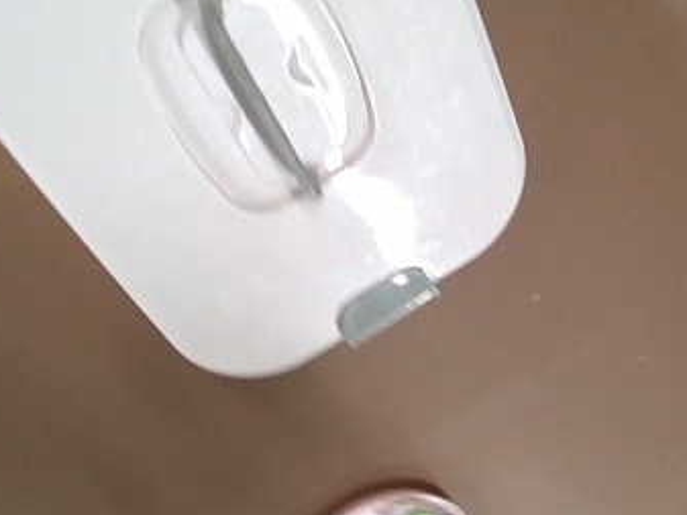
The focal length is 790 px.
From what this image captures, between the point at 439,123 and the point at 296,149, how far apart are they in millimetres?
81

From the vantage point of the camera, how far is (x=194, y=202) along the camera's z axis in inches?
16.46

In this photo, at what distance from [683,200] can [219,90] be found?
498 millimetres

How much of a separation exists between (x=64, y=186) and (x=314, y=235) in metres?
0.13

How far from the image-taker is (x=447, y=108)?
0.44m

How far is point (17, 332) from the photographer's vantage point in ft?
1.91

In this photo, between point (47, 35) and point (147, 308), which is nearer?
point (47, 35)

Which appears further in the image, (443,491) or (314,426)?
(443,491)

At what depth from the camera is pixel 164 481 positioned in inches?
27.16

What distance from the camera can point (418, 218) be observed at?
0.46 metres

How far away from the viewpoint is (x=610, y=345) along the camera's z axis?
0.78 meters

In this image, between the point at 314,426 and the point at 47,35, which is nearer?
the point at 47,35

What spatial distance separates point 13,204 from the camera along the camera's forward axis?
0.54m

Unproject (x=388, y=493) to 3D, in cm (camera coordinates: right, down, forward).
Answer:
(4.5, 23.8, 78.2)

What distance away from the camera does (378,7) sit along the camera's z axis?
40.1 cm

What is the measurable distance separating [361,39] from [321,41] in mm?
21

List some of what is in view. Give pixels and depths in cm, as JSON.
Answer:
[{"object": "box", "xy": [76, 167], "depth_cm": 39.3}]

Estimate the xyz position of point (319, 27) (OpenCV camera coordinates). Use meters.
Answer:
(-0.012, -0.113, 0.396)
